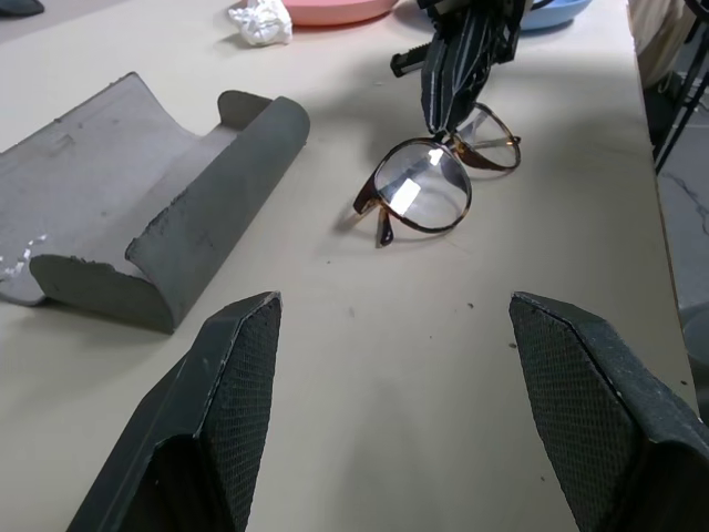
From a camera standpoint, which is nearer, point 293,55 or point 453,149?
point 453,149

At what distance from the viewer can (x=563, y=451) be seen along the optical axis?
78 millimetres

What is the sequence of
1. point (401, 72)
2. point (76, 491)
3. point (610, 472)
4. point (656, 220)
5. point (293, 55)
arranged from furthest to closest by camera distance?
point (293, 55) > point (401, 72) > point (656, 220) > point (76, 491) > point (610, 472)

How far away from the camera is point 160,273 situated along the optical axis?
0.162 metres

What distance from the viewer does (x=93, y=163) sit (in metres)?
0.240

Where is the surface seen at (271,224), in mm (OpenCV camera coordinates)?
(-41, -21, 218)

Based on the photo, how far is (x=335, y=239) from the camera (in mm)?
208

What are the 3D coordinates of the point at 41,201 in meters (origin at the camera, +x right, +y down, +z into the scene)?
(-0.155, -0.033, 0.217)

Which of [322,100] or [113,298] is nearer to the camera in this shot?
[113,298]

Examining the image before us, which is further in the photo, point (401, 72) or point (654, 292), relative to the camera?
point (401, 72)

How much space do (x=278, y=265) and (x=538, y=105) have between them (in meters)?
0.229

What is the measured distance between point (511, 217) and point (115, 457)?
19.9 cm

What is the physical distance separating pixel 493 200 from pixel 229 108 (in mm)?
166

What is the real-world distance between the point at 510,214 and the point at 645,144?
4.88 inches

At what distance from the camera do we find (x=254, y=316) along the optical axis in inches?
3.40

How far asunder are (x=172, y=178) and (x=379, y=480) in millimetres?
197

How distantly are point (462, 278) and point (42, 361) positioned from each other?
0.166 metres

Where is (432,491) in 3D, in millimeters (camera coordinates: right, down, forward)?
(22, 64, 126)

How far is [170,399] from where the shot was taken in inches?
2.52

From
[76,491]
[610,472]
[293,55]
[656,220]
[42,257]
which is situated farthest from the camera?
[293,55]

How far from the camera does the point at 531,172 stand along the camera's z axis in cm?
24.6

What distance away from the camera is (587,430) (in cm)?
6.9

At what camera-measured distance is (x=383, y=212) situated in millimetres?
219
